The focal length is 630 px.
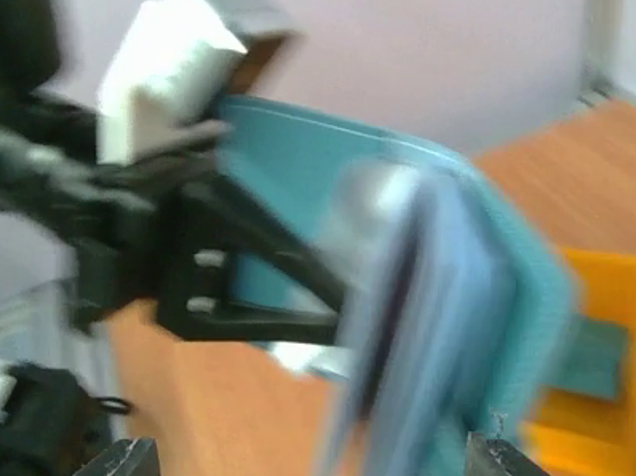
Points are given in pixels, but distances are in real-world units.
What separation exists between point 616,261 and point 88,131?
0.433 metres

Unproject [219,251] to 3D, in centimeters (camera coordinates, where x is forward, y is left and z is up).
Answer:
(22.4, 3.5, -0.5)

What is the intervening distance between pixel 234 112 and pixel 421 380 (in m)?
0.113

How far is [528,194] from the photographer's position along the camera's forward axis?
0.715 meters

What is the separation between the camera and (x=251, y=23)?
19.2 centimetres

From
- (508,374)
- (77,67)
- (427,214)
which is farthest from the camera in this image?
(77,67)

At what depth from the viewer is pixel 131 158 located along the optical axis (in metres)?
0.217

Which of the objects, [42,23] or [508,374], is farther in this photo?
[42,23]

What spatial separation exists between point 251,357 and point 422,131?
0.395 m

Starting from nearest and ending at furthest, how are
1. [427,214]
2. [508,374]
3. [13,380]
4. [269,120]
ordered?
[508,374] → [427,214] → [269,120] → [13,380]

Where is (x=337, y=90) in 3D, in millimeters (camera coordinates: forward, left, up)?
(753, -24, 176)

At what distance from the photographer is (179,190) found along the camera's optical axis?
21.5cm

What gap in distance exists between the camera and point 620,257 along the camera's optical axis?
515mm

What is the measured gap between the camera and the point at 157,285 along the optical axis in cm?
23.3

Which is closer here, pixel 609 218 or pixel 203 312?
pixel 203 312

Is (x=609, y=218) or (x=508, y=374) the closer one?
(x=508, y=374)

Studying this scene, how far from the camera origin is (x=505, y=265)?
150 mm

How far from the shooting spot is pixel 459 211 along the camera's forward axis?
0.550ft

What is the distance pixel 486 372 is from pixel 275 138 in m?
0.106

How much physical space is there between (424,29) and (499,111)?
18.5 cm

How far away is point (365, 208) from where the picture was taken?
0.671ft

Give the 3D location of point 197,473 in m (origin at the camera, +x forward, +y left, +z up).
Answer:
(0.533, 0.103, -0.202)

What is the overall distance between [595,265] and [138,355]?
1.460 feet
